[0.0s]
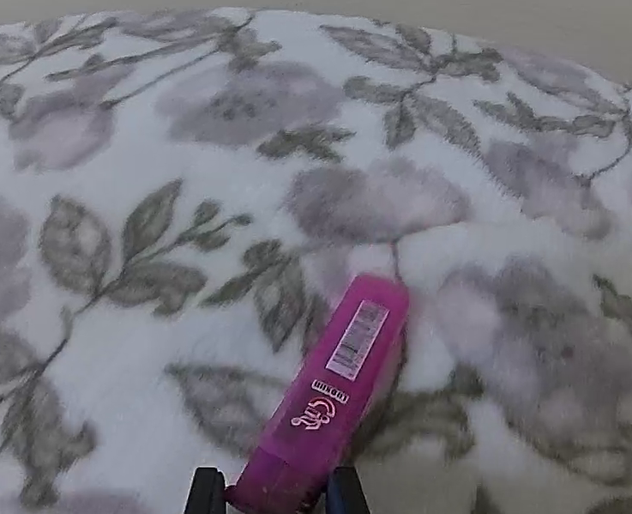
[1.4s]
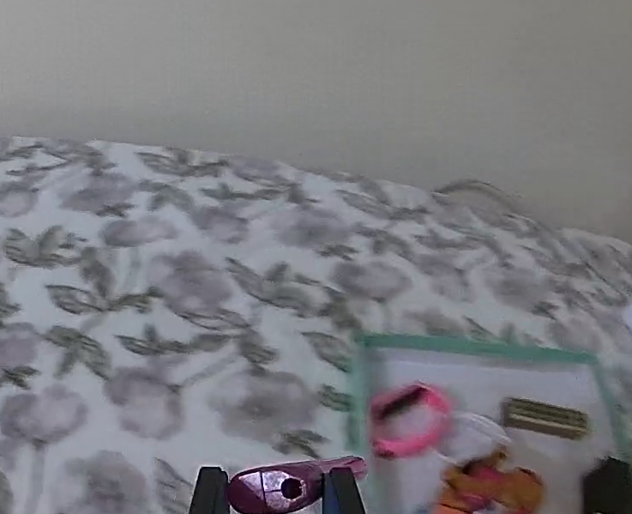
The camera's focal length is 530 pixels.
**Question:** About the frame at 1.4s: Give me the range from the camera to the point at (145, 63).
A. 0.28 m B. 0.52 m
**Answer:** B. 0.52 m

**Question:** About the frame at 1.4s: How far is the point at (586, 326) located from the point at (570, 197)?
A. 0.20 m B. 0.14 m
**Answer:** A. 0.20 m

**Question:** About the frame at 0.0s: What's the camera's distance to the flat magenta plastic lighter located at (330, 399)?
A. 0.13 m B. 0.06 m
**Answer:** A. 0.13 m

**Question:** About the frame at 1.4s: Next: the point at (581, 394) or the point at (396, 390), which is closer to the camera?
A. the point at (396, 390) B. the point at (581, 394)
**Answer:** A. the point at (396, 390)

